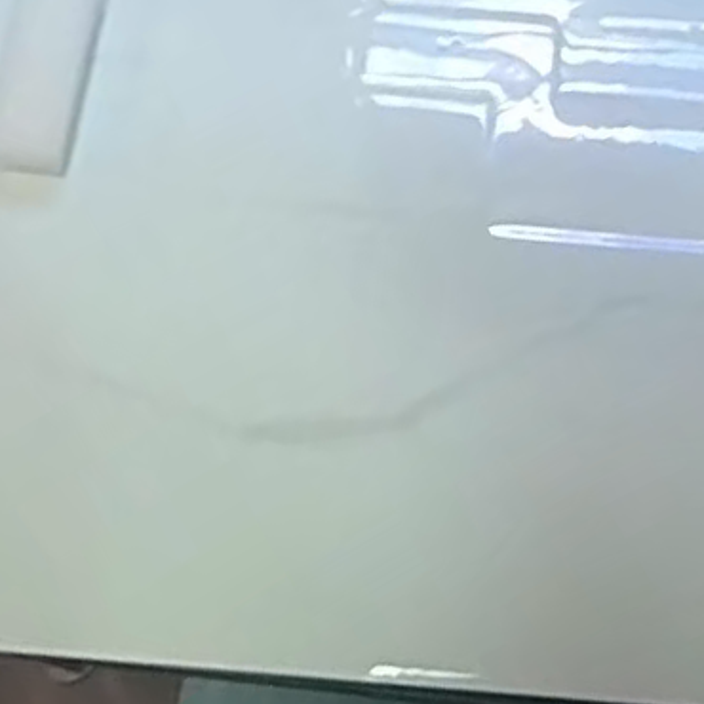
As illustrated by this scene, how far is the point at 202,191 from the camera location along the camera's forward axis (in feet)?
1.535

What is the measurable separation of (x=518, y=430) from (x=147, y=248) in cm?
15.7

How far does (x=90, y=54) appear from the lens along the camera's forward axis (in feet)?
1.587

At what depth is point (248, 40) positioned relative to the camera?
0.485m

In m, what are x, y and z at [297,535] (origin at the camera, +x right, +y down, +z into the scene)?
(-0.019, 0.066, 0.443)

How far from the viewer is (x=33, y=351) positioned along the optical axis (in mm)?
454

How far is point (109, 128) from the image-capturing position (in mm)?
475

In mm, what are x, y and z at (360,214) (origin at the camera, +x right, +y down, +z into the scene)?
(3, -54, 463)

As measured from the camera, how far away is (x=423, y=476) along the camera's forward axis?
44.6 cm

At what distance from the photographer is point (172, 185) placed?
0.468 metres

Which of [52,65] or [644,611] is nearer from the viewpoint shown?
[644,611]

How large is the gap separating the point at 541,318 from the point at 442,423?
54 mm

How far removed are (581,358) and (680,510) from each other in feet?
0.219

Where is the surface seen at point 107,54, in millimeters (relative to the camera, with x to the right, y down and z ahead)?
(-98, -120, 484)

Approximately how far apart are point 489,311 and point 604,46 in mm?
123

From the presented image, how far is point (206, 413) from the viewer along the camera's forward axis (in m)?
0.445

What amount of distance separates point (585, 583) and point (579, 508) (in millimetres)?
27

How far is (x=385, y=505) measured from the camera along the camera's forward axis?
1.461 ft

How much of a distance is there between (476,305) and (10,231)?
0.180 metres

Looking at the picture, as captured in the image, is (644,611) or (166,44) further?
(166,44)
